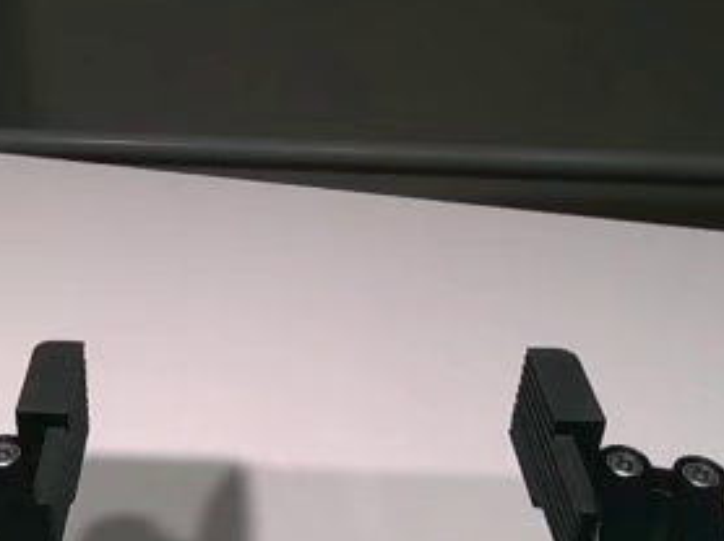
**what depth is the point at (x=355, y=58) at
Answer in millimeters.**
922 millimeters

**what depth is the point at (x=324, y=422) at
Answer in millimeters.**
334 millimeters

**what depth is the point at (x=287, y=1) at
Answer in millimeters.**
893 millimeters

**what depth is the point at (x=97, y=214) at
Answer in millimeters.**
439 millimeters

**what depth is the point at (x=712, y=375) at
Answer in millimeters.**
371 millimeters

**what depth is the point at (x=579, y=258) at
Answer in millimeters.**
432 millimeters

